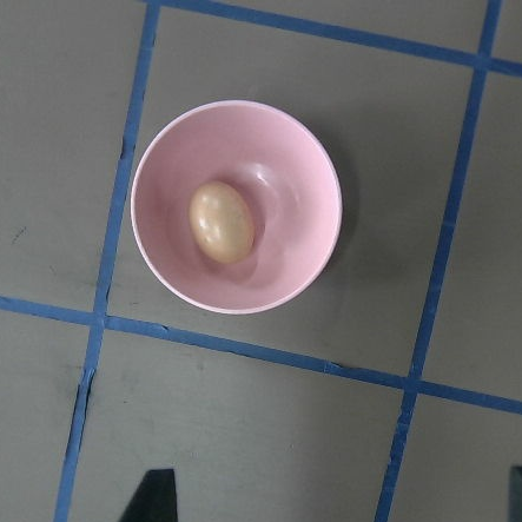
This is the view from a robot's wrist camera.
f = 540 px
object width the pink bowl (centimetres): 13
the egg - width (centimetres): 4
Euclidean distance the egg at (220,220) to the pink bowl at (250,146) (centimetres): 6
